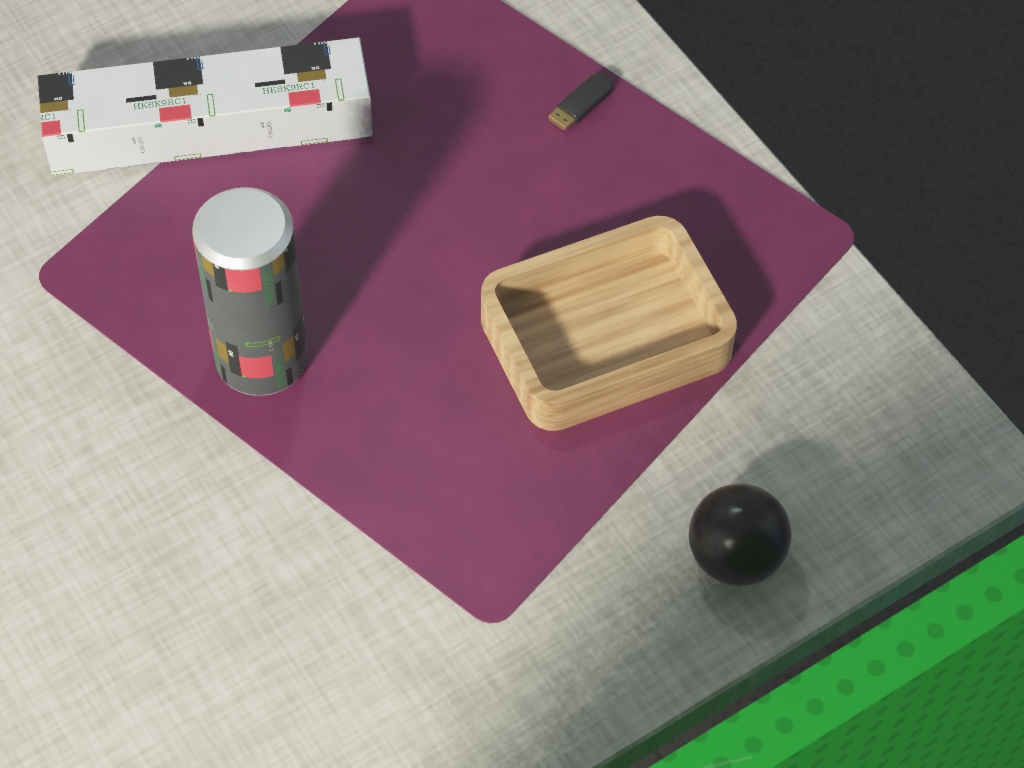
Could you tell me how far apart the plug seen at x=582, y=101 and the can seen at x=251, y=290 really are? Use m.
approximately 0.30 m
Which is nearer to us in this shot, the plug seen at x=582, y=101 or the can seen at x=251, y=290?
the can
Let me know the depth of the ball seen at x=740, y=534. Use m.
approximately 1.20 m
Depth of the tray seen at x=607, y=322 from the viewer? Use m.
approximately 1.33 m
Please report the distance between the lens and the spot at x=941, y=762. Use m.
approximately 0.80 m
how about the spot at x=766, y=503, is it farther than 0.9 m from the camera
Return a boolean.
true
Please verify whether the lens is less than 0.7 m from the spot at x=221, y=69. Return a boolean.
false
Is the separation between the spot at x=637, y=416 and the camera under 0.6 m? Return a boolean.
false
